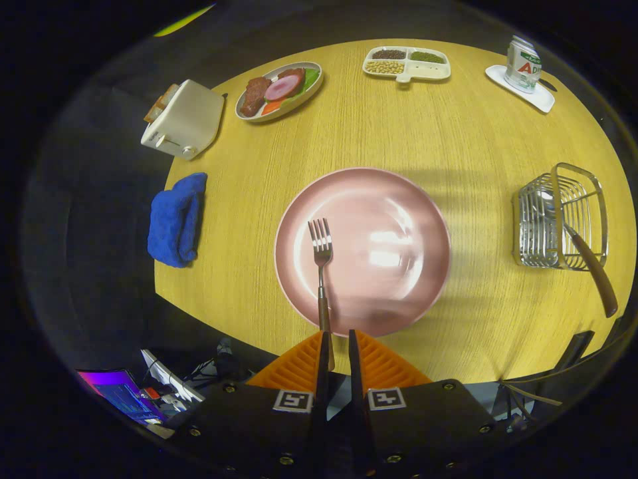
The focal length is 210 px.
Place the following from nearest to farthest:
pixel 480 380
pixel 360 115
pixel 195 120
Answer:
pixel 480 380 → pixel 360 115 → pixel 195 120

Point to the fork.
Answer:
[321, 259]

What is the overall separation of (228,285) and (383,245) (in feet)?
0.844

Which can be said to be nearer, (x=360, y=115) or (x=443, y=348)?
(x=443, y=348)

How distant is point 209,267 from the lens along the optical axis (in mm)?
356

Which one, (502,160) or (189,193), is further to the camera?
(189,193)

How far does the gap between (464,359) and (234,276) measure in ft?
1.189

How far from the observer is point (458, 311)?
0.191 meters

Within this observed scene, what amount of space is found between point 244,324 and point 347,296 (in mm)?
186

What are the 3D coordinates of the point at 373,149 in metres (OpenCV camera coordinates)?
(0.070, -0.138, 0.255)

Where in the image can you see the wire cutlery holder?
(557, 216)

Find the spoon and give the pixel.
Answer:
(603, 286)

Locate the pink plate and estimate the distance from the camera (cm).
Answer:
(401, 219), 22.8 cm

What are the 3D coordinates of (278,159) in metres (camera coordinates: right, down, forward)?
(-0.067, -0.145, 0.317)

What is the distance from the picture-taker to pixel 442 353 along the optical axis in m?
0.188

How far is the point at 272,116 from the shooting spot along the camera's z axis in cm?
31.7

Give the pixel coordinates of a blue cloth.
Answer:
[177, 219]

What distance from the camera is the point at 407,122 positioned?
237 millimetres

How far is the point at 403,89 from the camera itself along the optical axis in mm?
240

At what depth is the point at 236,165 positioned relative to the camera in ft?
1.171

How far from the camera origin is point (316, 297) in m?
0.258

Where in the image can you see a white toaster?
(183, 120)

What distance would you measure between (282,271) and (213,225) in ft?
0.641
